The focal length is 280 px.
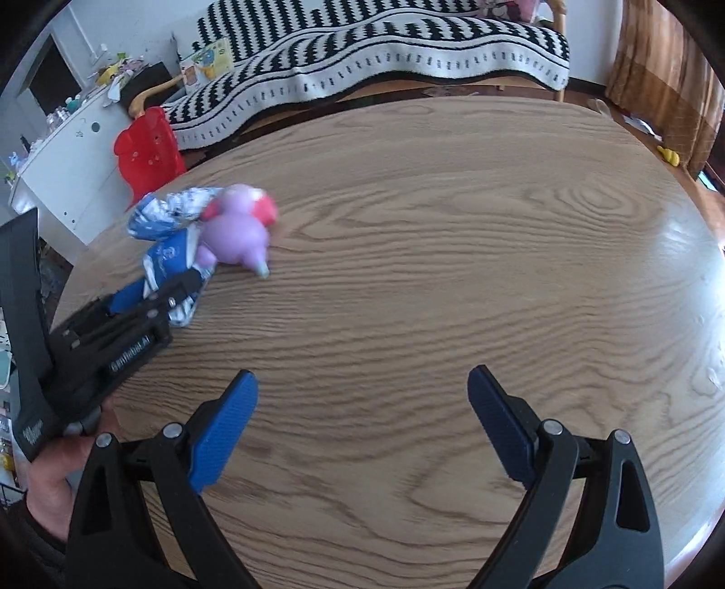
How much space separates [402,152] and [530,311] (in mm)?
179

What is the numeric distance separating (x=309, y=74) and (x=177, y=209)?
73.4cm

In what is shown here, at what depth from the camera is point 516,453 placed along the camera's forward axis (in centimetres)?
6.5

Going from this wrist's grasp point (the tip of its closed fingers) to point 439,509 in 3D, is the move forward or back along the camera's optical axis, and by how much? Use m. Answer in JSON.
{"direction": "back", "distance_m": 0.024}

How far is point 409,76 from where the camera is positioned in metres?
0.625

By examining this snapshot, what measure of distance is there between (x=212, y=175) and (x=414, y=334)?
340 millimetres

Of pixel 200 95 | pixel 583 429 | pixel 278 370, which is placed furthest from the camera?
pixel 200 95

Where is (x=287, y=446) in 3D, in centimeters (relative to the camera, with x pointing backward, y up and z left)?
(-13.8, -8.5, 4.4)

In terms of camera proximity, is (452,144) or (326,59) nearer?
(452,144)

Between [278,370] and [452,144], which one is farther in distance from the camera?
[452,144]

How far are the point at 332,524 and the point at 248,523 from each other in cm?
5.6

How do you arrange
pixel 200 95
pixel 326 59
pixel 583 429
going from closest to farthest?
pixel 583 429 → pixel 326 59 → pixel 200 95

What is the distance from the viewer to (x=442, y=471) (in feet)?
0.377

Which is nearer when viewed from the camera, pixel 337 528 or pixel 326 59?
pixel 337 528

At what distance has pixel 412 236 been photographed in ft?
0.605

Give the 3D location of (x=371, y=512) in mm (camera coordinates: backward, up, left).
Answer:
(-111, -111, -4)

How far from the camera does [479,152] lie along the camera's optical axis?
21.3 centimetres

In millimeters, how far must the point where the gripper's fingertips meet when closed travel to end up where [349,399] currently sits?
26

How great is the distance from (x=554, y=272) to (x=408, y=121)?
0.223 metres

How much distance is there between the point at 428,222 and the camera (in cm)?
18.7

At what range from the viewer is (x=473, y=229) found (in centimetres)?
17.6

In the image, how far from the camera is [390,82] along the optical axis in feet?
2.171

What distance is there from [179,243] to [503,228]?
0.244 metres

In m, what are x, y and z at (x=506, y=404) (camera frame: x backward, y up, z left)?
(-0.079, -0.036, -0.047)

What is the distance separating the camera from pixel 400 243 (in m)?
0.184

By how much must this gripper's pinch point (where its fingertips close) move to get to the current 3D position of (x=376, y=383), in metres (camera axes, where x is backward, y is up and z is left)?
(-0.016, -0.010, -0.006)

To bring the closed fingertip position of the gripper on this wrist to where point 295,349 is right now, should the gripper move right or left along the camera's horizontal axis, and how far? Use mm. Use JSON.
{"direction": "left", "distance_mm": 43}
